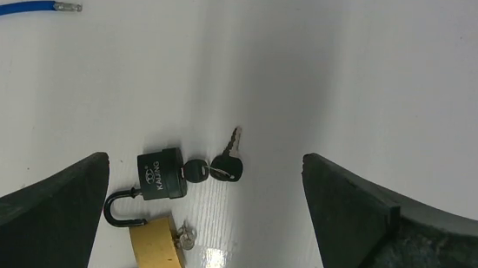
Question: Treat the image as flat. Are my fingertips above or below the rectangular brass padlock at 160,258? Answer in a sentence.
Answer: The fingertips appear above the rectangular brass padlock at 160,258 in the image.

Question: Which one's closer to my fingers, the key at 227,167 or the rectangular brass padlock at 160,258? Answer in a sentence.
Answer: The answer is the key.

